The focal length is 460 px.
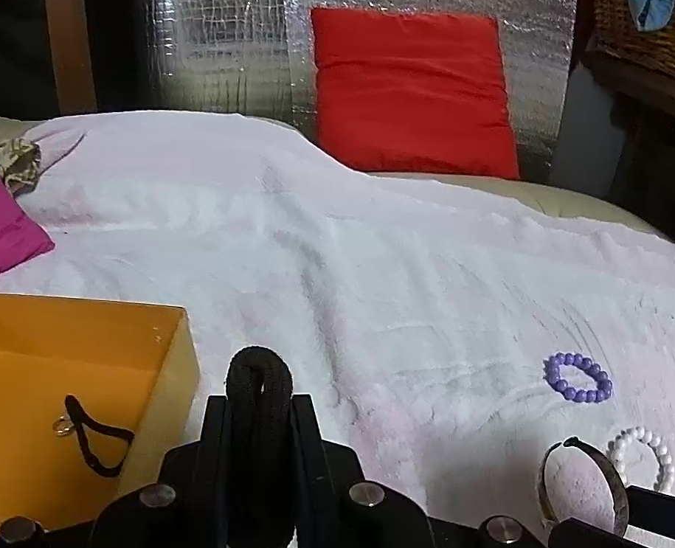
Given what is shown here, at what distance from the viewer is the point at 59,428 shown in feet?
0.784

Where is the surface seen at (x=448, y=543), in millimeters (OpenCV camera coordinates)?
(23, 49, 72)

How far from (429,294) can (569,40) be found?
85.8 centimetres

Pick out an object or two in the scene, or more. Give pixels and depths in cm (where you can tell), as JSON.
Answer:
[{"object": "black hair tie", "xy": [259, 406]}, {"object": "red cushion", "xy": [412, 93], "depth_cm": 80.9}, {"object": "open orange box", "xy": [77, 314], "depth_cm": 26.5}]

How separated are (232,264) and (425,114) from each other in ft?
1.772

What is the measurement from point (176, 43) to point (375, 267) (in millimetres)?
804

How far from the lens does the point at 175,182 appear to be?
553 millimetres

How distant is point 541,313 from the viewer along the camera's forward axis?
0.391m

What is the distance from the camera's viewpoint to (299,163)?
1.947ft

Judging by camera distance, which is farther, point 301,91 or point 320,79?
point 301,91

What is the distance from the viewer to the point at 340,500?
0.080 m

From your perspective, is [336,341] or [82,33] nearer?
[336,341]

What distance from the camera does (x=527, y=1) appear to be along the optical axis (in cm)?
82.5

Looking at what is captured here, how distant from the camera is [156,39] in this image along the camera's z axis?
89.2 centimetres

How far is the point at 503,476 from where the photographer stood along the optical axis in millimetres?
248

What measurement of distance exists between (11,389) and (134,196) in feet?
1.111

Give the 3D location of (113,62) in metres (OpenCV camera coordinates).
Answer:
(-0.474, -0.481, 0.837)

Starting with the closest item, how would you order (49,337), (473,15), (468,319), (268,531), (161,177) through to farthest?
1. (268,531)
2. (49,337)
3. (468,319)
4. (161,177)
5. (473,15)
